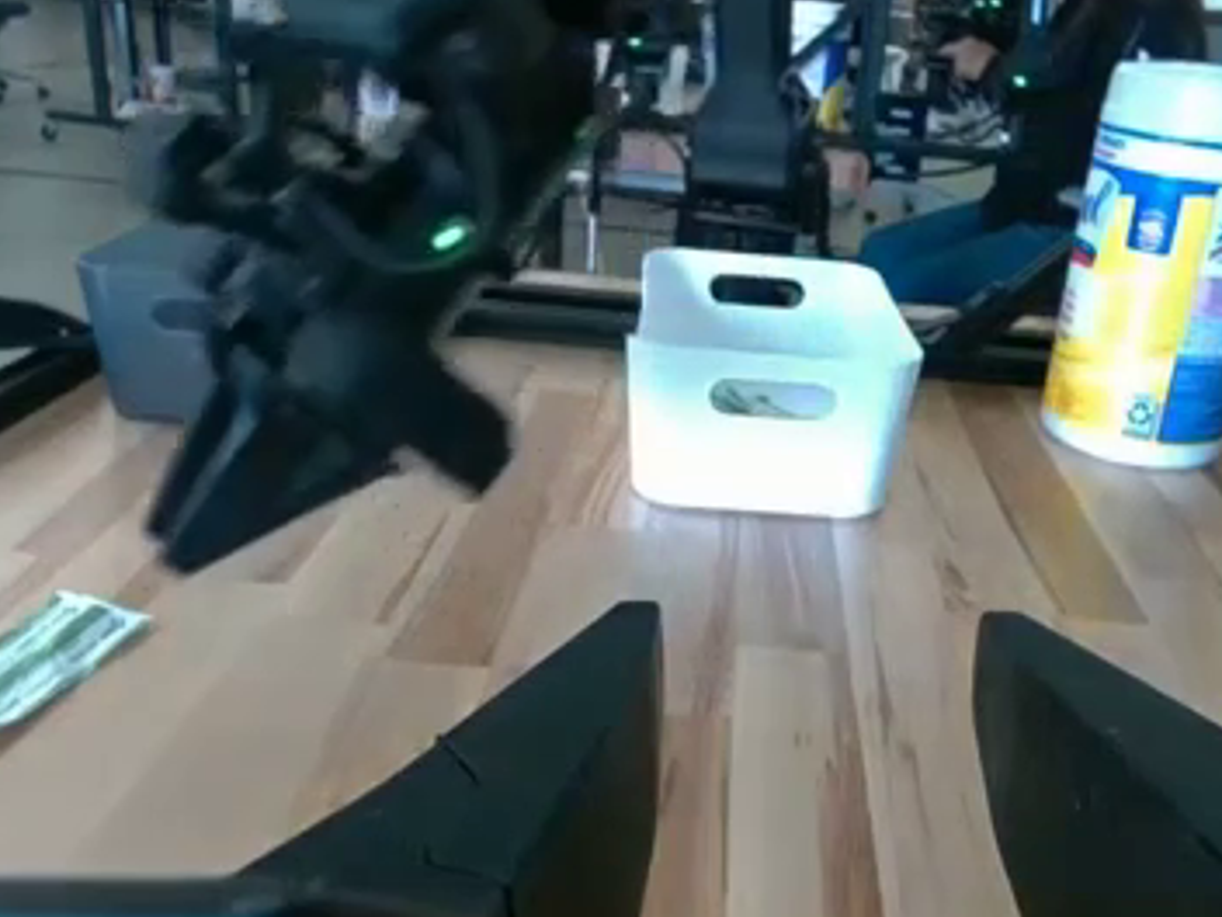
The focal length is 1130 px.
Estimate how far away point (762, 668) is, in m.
0.42
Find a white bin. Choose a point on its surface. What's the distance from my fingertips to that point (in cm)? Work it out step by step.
Where the fingertips would meet: at (844, 670), depth ≈ 11.0 cm
White bin: at (768, 387), depth ≈ 51.6 cm
Forward = object depth − fingertip depth = 51.6 − 11.0 = 40.6 cm
Right of the fingertips ≈ 0.3 cm
Down from the fingertips ≈ -5.8 cm
Total distance = √(forward² + right² + down²) = √(40.6² + 0.3² + (-5.8)²) = 41.0 cm
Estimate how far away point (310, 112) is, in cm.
31.6
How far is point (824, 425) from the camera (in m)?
0.52
